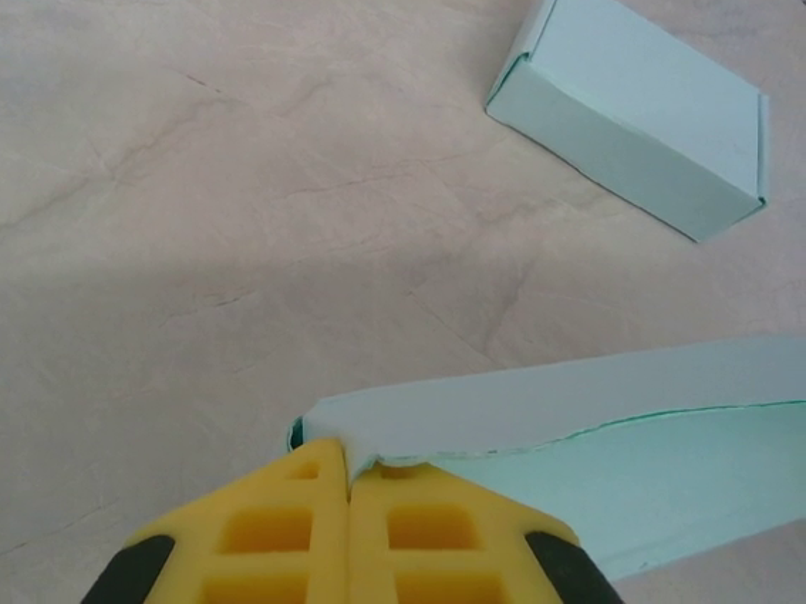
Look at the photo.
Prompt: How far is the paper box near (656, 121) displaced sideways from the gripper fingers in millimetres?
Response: 167mm to the right

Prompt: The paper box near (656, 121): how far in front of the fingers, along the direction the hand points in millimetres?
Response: 231mm

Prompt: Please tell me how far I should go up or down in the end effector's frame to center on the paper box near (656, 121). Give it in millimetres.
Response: 11mm up

